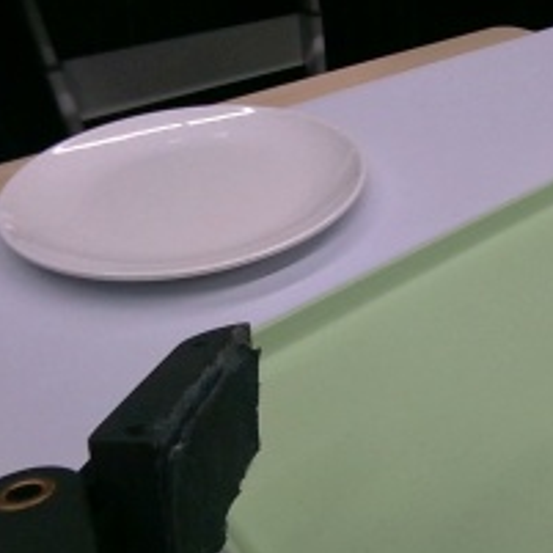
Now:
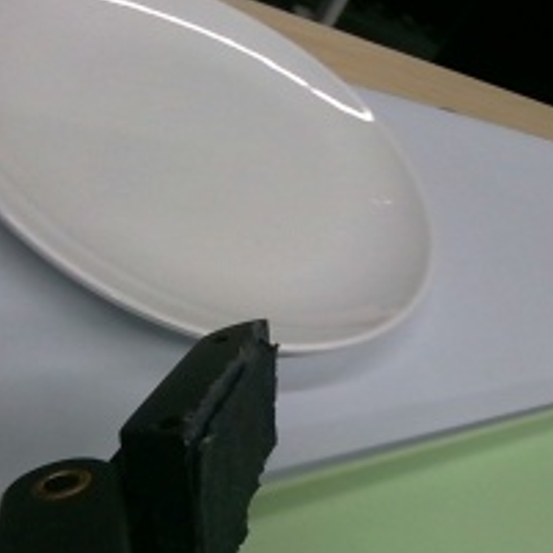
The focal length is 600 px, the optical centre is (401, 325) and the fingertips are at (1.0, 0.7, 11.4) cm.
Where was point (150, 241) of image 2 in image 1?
[166, 250]
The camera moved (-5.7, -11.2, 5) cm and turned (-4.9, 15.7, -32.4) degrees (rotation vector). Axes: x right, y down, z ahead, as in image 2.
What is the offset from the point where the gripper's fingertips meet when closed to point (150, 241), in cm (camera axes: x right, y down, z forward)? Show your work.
Match in image 1: (166, 250)
Lens distortion: small
With the camera's turn undone = (166, 250) rotated by (4.9, -15.7, 32.4) degrees = (61, -1)
Disparity in y = -1 - 241 = -242 px
Pixels from centre = -1 - 325 = -326 px
Depth = (focal length * move down - pixels from centre * move ahead) / disparity = (600 * (-11.2) - (-326) * 5) / (-242) = (-6720 - (-1630)) / (-242) = -5090 / (-242) = 21.0 cm
Right of the camera = (x - centre x) * depth / focal length = (150 - 401) * 21.0 / 600 = -8.8 cm
Down from the camera = (y - centre y) * depth / focal length = (241 - 325) * 21.0 / 600 = -2.9 cm
From the fingertips = (right, down, depth) - fingertips = (-8.8, -2.9, 21.0) - (1.0, 0.7, 11.4) = (-9.8, -3.6, 9.6) cm
Is that point where the fingertips would close? no
